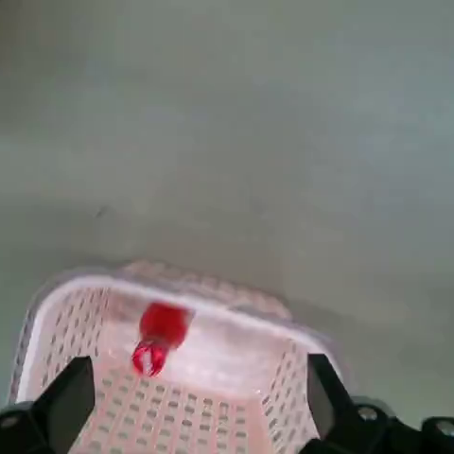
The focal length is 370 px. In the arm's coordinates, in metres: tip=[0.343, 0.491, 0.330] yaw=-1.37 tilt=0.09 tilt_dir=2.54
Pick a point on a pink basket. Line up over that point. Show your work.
Pink basket: at (227, 392)
Going straight down, the gripper lands at: (233, 227)
Offset right in the image ≈ -0.008 m
Offset up in the image ≈ -0.236 m
Image right, in the arm's axes = (cos(yaw), sin(yaw)) = (cos(-1.37), sin(-1.37)) = (0.199, -0.980)
Image up, in the arm's axes = (-sin(yaw), cos(yaw)) = (0.980, 0.199)
Move = offset right × image right + offset up × image up = -0.008 × (0.199, -0.980) + (-0.236) × (0.980, 0.199) = (-0.233, -0.039) m
Goal = tip + move = (0.343, 0.491) + (-0.233, -0.039) = (0.110, 0.452) m
Distance to move = √((-0.233)² + (-0.039)²) = 0.236 m
Lined up to begin with (within 0.02 m)? 0.236 ≥ 0.02, so no
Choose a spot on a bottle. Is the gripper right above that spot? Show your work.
Bottle: at (164, 322)
Going straight down, the gripper lands at: (233, 227)
Offset right in the image ≈ -0.076 m
Offset up in the image ≈ -0.096 m
Image right, in the arm's axes = (cos(yaw), sin(yaw)) = (cos(-1.37), sin(-1.37)) = (0.199, -0.980)
Image up, in the arm's axes = (-sin(yaw), cos(yaw)) = (0.980, 0.199)
Move = offset right × image right + offset up × image up = -0.076 × (0.199, -0.980) + (-0.096) × (0.980, 0.199) = (-0.109, 0.055) m
Goal = tip + move = (0.343, 0.491) + (-0.109, 0.055) = (0.234, 0.546) m
Distance to move = √((-0.109)² + 0.055²) = 0.122 m
Lined up (within 0.02 m)? 0.122 ≥ 0.02, so no
